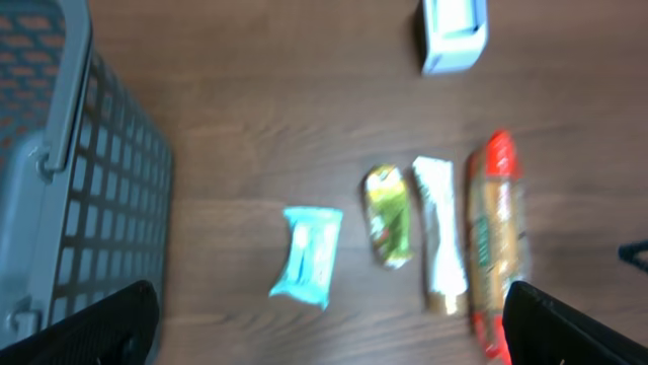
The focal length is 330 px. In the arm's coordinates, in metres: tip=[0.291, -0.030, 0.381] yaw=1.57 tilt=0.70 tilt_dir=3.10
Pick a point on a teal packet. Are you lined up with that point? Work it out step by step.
Teal packet: pixel (302, 284)
Where the gripper would land, going straight down: (313, 272)
Offset right in the image ≈ -0.015 m
Offset up in the image ≈ -0.015 m
Image right, in the arm's axes = (cos(yaw), sin(yaw)) = (cos(1.57), sin(1.57)) = (0.001, 1.000)
Image up, in the arm's axes = (-sin(yaw), cos(yaw)) = (-1.000, 0.001)
Move = offset right · image right + offset up · image up = -0.015 · (0.001, 1.000) + (-0.015) · (-1.000, 0.001) = (0.015, -0.015) m
Target = tip + move = (0.291, -0.030) + (0.015, -0.015) = (0.306, -0.045) m
Length of the move = √(0.015² + (-0.015)²) = 0.021 m
Lined up (within 0.02 m)? 0.021 ≥ 0.02, so no
